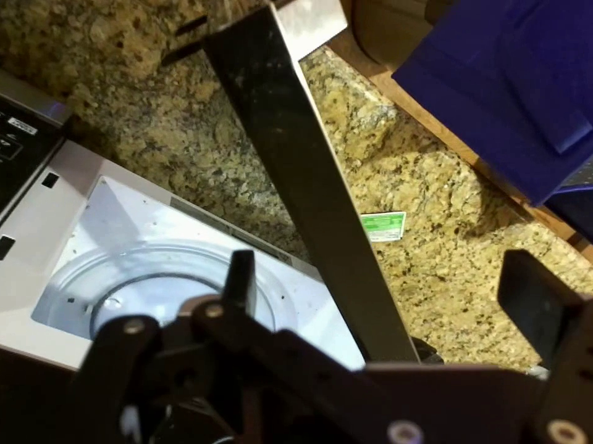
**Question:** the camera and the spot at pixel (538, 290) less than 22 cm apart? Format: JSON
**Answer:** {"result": true}

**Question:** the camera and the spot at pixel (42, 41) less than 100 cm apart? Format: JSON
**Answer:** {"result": true}

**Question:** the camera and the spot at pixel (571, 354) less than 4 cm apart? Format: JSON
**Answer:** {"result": false}

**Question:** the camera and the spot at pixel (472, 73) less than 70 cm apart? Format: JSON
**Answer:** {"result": true}

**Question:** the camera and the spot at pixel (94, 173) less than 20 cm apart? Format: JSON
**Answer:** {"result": false}

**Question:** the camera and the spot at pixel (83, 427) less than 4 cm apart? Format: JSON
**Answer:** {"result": false}

